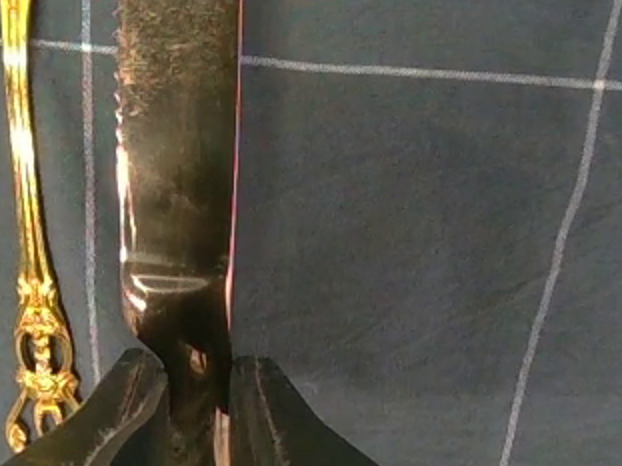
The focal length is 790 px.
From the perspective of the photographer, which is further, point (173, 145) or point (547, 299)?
point (547, 299)

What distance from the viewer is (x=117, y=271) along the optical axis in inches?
5.97

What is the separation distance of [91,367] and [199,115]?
0.209 feet

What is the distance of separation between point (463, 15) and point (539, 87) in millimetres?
18

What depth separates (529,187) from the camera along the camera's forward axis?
145mm

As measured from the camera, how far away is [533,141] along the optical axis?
14.2 centimetres

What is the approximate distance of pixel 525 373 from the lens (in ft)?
0.525

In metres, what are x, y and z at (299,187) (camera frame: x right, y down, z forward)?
(-0.002, -0.008, 0.145)

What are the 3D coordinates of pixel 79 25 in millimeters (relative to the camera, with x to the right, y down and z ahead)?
(-40, -36, 135)

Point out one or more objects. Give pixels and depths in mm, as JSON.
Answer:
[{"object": "knife", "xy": [183, 39], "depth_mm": 123}, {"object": "gold spoon", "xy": [23, 99], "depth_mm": 138}]

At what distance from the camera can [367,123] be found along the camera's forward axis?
14.1 centimetres

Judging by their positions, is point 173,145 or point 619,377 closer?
point 173,145

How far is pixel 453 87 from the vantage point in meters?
0.139

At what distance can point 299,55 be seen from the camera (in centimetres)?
13.6

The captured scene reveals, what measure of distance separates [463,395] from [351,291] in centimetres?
3.3

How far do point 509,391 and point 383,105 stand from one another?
0.064 metres

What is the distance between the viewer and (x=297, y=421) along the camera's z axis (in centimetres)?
10.2
